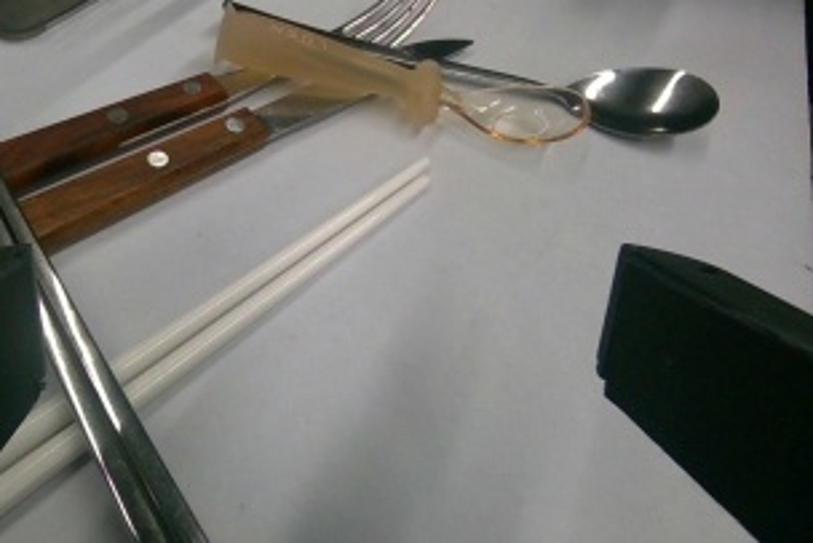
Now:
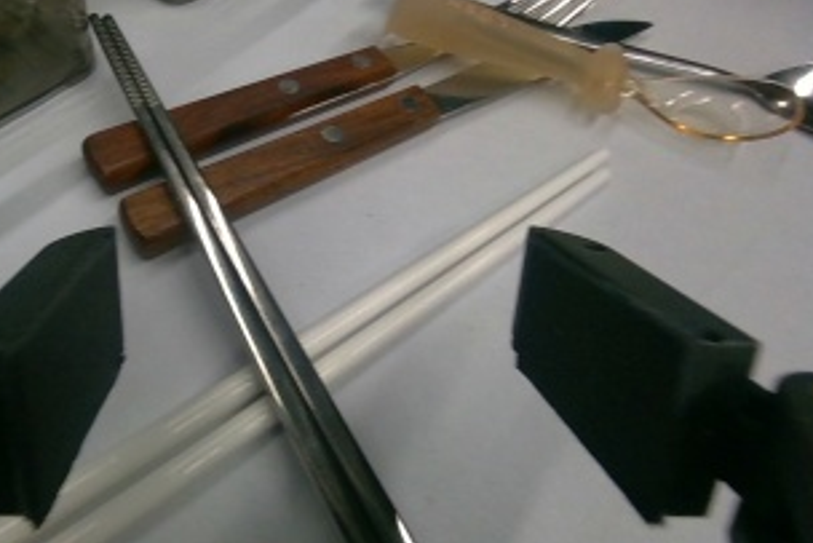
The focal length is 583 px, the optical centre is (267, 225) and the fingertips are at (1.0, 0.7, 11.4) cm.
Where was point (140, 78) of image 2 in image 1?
out of view
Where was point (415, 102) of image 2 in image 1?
[242, 124]
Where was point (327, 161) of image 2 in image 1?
[151, 186]
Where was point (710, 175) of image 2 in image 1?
[521, 176]
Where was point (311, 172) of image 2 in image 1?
[136, 197]
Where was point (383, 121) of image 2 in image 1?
[209, 144]
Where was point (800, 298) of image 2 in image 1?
[594, 281]
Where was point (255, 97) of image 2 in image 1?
[82, 128]
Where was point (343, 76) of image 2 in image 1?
[174, 103]
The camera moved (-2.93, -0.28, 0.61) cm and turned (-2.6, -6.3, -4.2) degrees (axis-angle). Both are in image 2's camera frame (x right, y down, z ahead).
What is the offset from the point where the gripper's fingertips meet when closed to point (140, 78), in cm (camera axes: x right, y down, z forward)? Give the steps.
Same point in image 1: out of view, so can't triangulate
Depth by eye ≈ 16.8 cm
Right of the camera = (x − centre x) × depth ÷ focal length = (140 − 267) × 16.8 ÷ 583 = -3.7 cm
Down from the camera = (y − centre y) × depth ÷ focal length = (78 − 225) × 16.8 ÷ 583 = -4.2 cm
From the fingertips = (right, down, depth) − fingertips = (-3.7, -4.2, 16.8) − (1.0, 0.7, 11.4) = (-4.7, -4.9, 5.4) cm
Between the fingers? no
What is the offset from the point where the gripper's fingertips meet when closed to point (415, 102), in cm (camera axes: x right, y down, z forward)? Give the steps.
Same point in image 1: (242, 124)
Lens distortion: small
Without the rotation = (242, 124) rotated by (2.6, 6.3, 4.2) degrees = (315, 97)
Disparity in x = 315 − 415 = -100 px
Pixels from centre = 315 − 267 = 48 px
Depth = (focal length × move right − pixels from centre × move ahead) ÷ disparity = (583 × (-2.93) − 48 × 0.61) ÷ (-100) = (-1708.19 − 29.28) ÷ (-100) = -1737.47 ÷ (-100) = 17.4 cm
Right of the camera = (x − centre x) × depth ÷ focal length = (415 − 267) × 17.4 ÷ 583 = 4.4 cm
Down from the camera = (y − centre y) × depth ÷ focal length = (102 − 225) × 17.4 ÷ 583 = -3.7 cm
From the fingertips = (right, down, depth) − fingertips = (4.4, -3.7, 17.4) − (1.0, 0.7, 11.4) = (3.4, -4.4, 6.0) cm
Between the fingers? no
